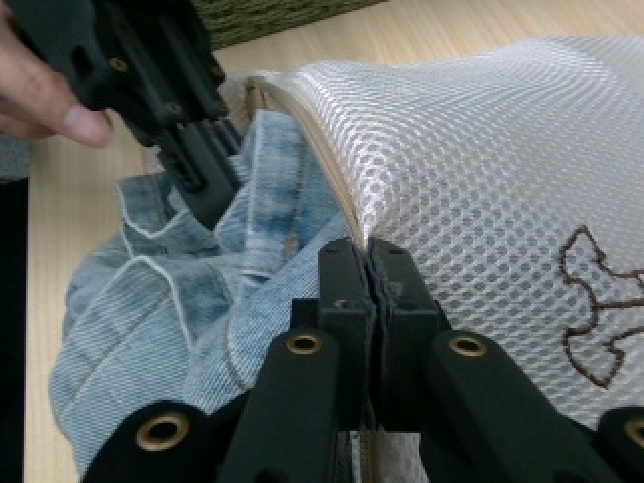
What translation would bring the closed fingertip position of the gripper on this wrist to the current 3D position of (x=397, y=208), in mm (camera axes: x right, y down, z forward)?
(16, -17, 21)

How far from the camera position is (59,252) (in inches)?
10.57

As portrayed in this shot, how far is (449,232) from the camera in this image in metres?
0.140

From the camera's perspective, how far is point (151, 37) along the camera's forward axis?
172mm

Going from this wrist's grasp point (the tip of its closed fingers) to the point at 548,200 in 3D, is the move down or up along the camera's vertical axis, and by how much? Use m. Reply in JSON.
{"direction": "up", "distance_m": 0.022}

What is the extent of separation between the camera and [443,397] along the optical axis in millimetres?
66

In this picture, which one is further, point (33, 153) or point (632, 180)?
point (33, 153)

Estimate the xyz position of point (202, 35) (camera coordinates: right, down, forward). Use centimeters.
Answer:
(-5.5, -9.5, 20.0)

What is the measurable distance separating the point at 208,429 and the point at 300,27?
1.119 ft

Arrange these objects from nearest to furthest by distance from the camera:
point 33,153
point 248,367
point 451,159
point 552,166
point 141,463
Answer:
point 141,463 < point 248,367 < point 451,159 < point 552,166 < point 33,153

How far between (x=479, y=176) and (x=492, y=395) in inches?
4.16

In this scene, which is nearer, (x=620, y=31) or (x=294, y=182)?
(x=294, y=182)

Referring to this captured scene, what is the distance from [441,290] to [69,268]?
22.9cm

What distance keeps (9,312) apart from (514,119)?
397mm

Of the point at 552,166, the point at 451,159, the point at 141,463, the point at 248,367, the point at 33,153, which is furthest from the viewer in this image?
the point at 33,153

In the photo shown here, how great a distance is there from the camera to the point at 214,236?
0.170m

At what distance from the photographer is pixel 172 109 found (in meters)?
0.164

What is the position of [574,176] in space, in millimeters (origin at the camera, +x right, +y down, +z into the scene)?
(99, -26, 173)

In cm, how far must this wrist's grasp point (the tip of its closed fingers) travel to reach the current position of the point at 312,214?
6.1

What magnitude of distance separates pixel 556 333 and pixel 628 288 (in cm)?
4.2

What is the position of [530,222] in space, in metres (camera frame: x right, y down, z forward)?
(0.073, -0.007, 0.155)

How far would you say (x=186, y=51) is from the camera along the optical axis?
0.598 feet

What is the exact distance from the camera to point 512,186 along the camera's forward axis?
0.517 ft

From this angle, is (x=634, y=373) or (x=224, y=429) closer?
(x=224, y=429)

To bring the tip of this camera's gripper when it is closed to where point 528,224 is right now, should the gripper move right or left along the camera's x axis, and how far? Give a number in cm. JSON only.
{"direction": "right", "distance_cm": 6.5}

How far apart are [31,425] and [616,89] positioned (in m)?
0.333

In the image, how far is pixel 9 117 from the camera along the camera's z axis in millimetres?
200
